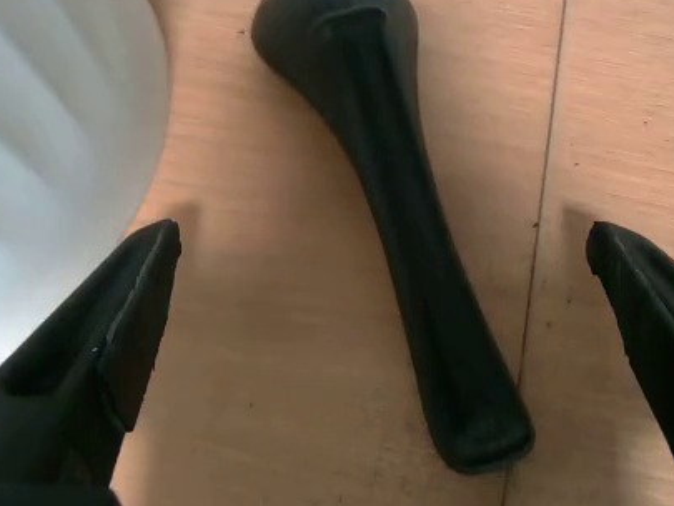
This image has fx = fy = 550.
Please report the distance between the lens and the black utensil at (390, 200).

13.3 centimetres.

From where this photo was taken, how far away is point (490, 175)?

14.7 centimetres.

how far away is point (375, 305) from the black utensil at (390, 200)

2.8 centimetres.

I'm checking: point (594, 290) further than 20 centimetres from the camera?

No.

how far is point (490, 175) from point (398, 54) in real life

4.1 centimetres.

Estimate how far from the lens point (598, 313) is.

13.7 centimetres.

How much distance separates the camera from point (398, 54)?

14.3 centimetres.

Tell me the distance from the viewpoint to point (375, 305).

14.1 centimetres.

